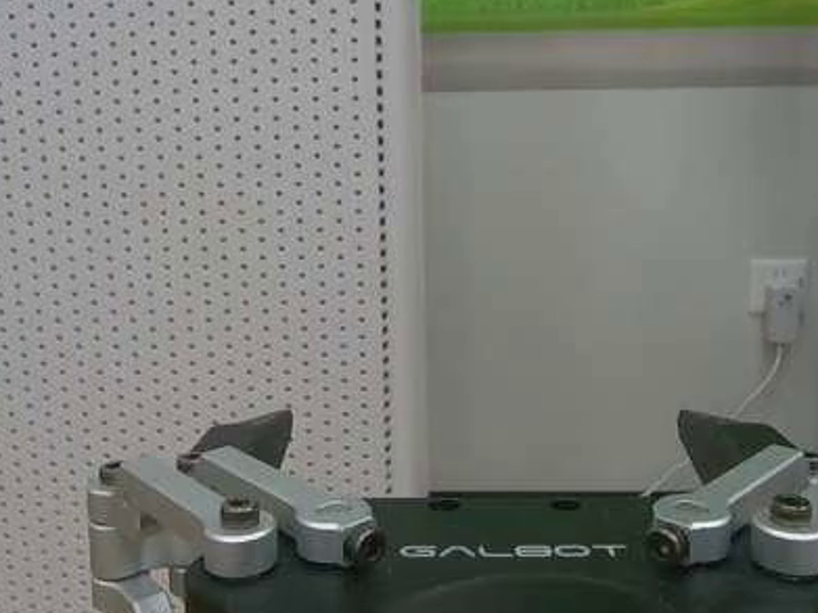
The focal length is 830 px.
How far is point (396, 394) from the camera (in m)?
0.746
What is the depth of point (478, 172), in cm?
122.2
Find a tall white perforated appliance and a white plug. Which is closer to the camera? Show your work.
Tall white perforated appliance: at (95, 17), depth ≈ 68.9 cm
White plug: at (783, 300), depth ≈ 120.8 cm
Compare the depths: 68.9 < 120.8
Answer: tall white perforated appliance
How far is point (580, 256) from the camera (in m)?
1.240
